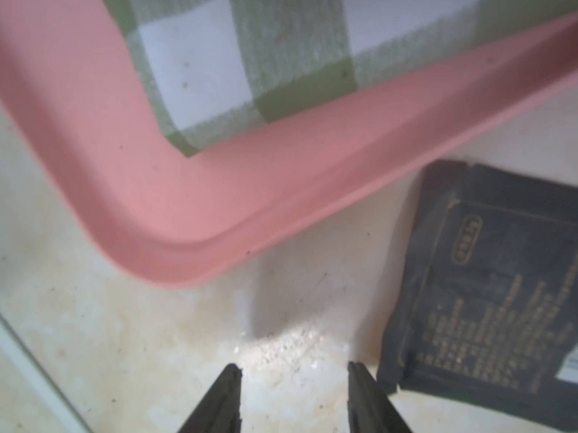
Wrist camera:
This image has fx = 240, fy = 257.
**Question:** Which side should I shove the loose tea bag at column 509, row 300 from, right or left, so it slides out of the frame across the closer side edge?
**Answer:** left

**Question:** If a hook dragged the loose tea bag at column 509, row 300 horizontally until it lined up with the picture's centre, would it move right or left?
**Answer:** left

